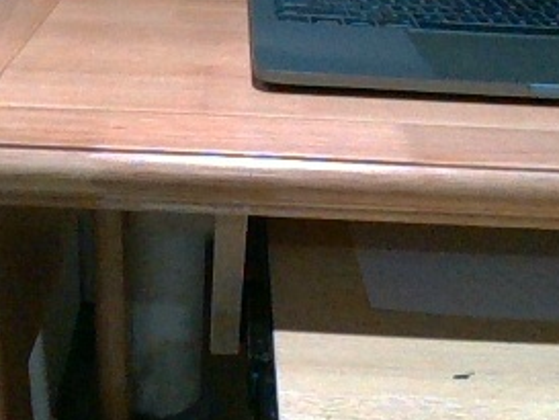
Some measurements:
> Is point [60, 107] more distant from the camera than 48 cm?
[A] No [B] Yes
A
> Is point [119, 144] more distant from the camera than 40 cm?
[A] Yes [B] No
B
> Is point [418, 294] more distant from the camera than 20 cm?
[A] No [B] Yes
B
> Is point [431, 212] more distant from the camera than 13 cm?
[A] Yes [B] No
A
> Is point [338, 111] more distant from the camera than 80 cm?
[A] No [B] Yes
A
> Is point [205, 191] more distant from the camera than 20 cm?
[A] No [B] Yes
B
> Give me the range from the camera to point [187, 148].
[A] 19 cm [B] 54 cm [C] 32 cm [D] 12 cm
C
